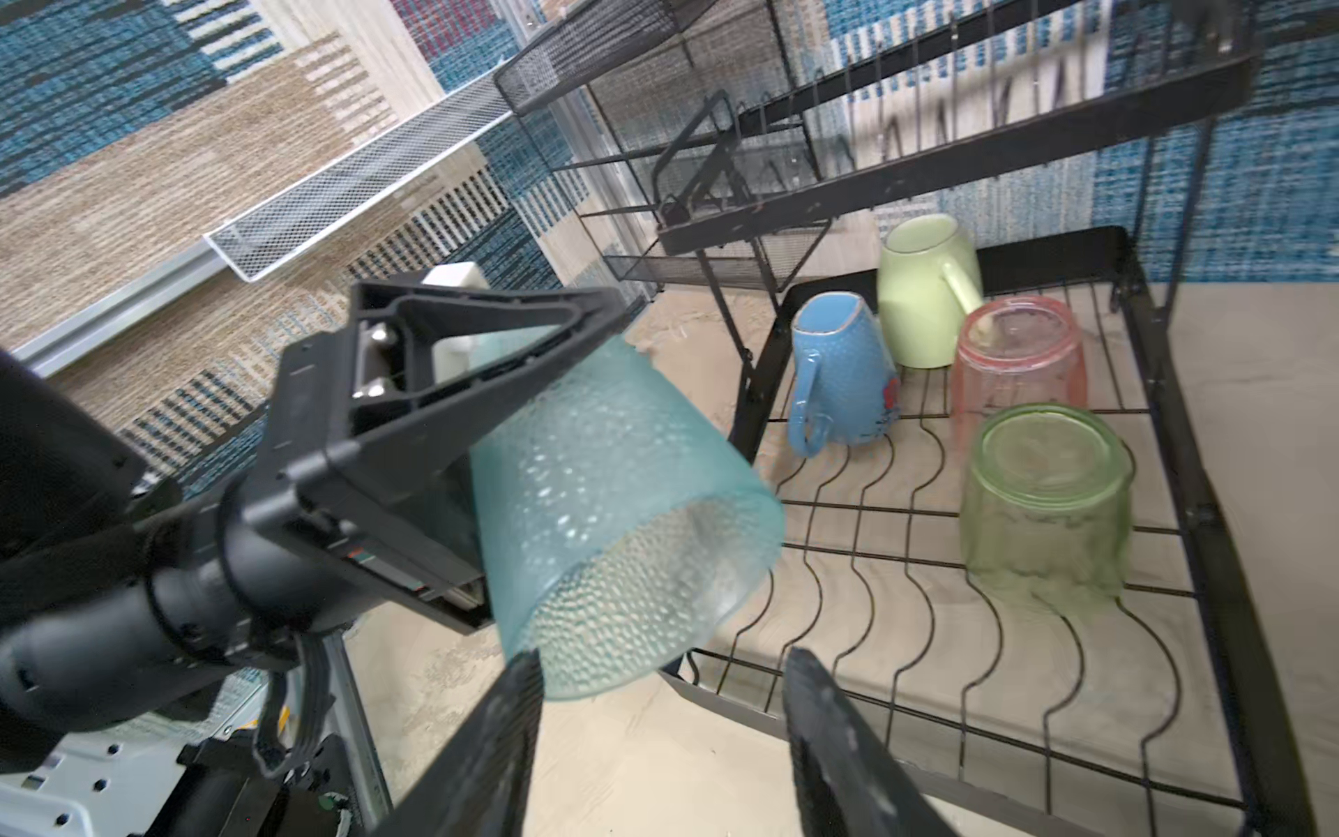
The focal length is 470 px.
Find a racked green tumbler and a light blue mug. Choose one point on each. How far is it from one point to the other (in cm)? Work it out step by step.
Racked green tumbler: at (1043, 524), depth: about 23.9 cm
Light blue mug: at (844, 408), depth: about 38.9 cm
Gap across the image: about 7.2 cm
Depth gap = 38.9 - 23.9 = 15.0 cm
Straight-line distance = sqrt(gap across the image^2 + depth gap^2) = sqrt(7.2^2 + 15.0^2) = 16.6 cm
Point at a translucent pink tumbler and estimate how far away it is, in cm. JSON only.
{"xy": [1020, 341], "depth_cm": 29.8}
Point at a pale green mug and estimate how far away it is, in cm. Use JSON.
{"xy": [927, 263], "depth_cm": 37.6}
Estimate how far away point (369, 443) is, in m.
0.114
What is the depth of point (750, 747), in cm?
31.8
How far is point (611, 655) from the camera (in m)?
0.138
